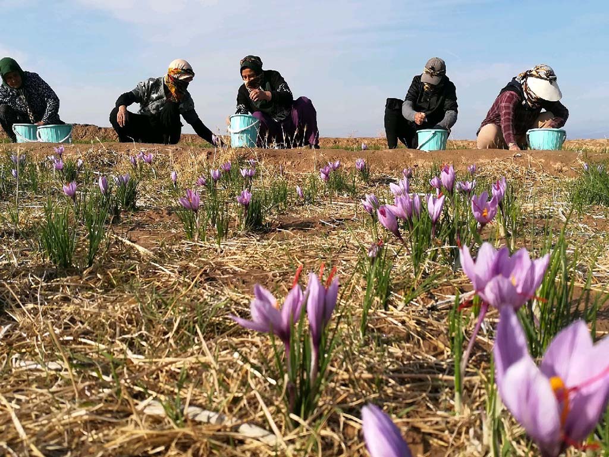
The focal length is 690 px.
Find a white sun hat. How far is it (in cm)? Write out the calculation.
Pixel: (544, 89)
Opposite edges: (527, 80), (562, 97)
Apparent size = sqrt((562 - 527)^2 + (97 - 80)^2) = 39 px
Actual size ≈ 25.6 cm
Distance = focal length * actual size / apparent size = 690 * 25.6 / 39 = 452.9 cm
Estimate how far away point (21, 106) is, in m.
4.943
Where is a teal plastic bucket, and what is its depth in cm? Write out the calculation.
Pixel: (546, 138)
Opposite edges: (527, 138), (565, 138)
Apparent size = 565 - 527 = 38 px
Actual size ≈ 24.5 cm
Distance = focal length * actual size / apparent size = 690 * 24.5 / 38 = 444.9 cm
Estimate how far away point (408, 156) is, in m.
4.180
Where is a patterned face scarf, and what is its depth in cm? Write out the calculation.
Pixel: (534, 74)
Opposite edges: (524, 103), (543, 65)
Apparent size = sqrt((543 - 524)^2 + (103 - 65)^2) = 42 px
Actual size ≈ 28.9 cm
Distance = focal length * actual size / apparent size = 690 * 28.9 / 42 = 474.8 cm
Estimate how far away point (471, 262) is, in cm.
184.2
